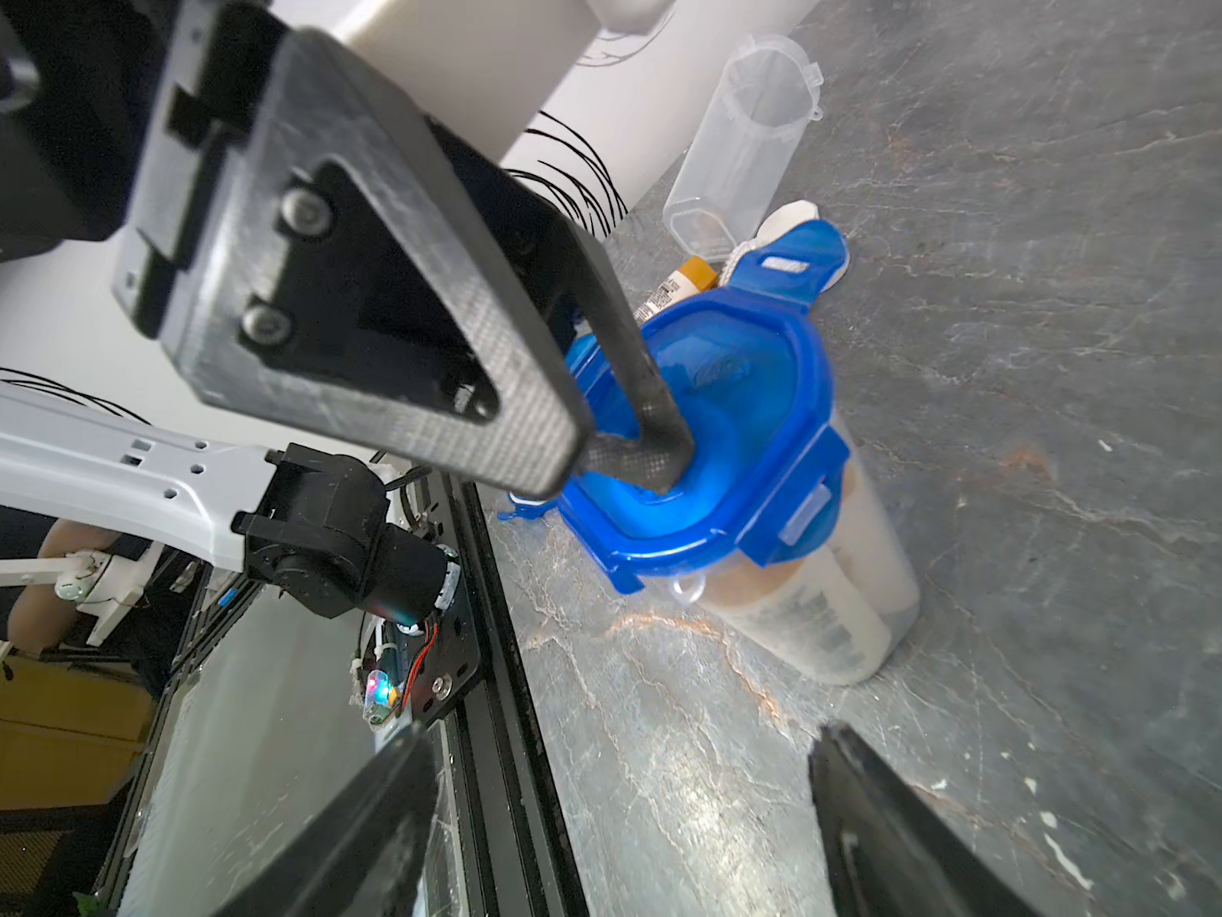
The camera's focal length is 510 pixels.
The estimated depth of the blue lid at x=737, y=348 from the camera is 14.2 cm.
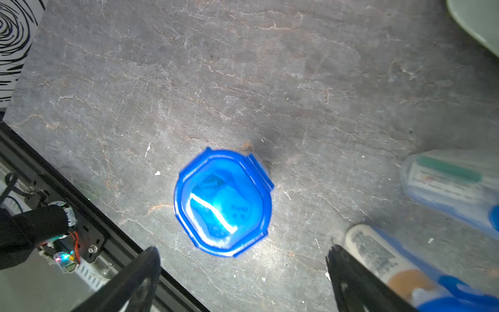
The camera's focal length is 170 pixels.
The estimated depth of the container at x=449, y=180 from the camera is 17.6 cm.
